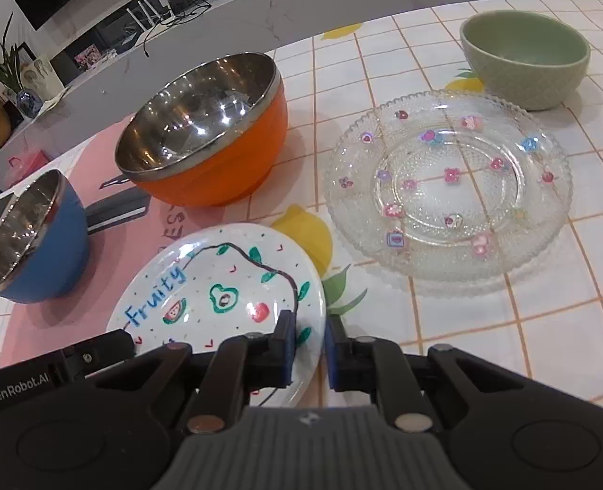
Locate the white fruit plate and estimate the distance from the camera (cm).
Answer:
(222, 293), 19.7 cm

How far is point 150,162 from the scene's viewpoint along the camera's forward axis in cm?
24.9

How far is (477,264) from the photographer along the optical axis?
0.173 m

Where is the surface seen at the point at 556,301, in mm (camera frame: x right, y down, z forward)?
(129, 30, 145)

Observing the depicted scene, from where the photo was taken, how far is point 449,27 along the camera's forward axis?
31.5cm

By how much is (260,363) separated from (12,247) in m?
0.343

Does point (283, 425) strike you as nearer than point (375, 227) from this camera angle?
Yes

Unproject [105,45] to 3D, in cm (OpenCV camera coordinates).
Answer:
(-104.9, -104.7, 145.1)

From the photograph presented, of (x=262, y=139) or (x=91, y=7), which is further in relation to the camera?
(x=91, y=7)

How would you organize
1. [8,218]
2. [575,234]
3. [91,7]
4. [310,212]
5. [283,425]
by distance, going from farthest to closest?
1. [91,7]
2. [8,218]
3. [310,212]
4. [575,234]
5. [283,425]

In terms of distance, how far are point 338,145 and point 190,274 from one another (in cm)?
14.0

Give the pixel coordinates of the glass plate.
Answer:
(449, 184)

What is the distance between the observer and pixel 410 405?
0.203 ft

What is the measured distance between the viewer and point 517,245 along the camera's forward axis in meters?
0.169

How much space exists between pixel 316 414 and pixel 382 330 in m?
0.121

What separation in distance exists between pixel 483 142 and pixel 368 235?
0.108 m

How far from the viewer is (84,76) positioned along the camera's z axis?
55.95 inches

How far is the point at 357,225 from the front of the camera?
0.704 feet

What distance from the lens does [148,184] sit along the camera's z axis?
8.17 inches
